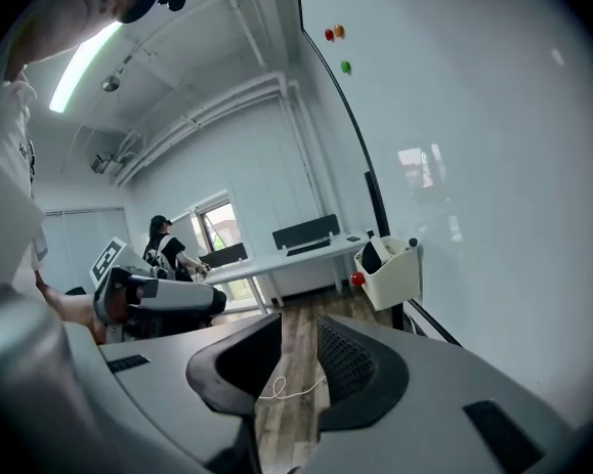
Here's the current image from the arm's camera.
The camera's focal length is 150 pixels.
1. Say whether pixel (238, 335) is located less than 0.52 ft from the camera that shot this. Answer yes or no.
Yes
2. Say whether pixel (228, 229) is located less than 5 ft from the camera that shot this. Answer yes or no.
No
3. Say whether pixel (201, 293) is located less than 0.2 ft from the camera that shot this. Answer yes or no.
No
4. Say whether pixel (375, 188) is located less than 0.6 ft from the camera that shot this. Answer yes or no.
No
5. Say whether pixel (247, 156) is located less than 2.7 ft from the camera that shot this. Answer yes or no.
No
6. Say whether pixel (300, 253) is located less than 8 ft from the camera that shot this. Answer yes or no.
Yes
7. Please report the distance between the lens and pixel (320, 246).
5.1 ft
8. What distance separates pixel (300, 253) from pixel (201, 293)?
4.6 ft
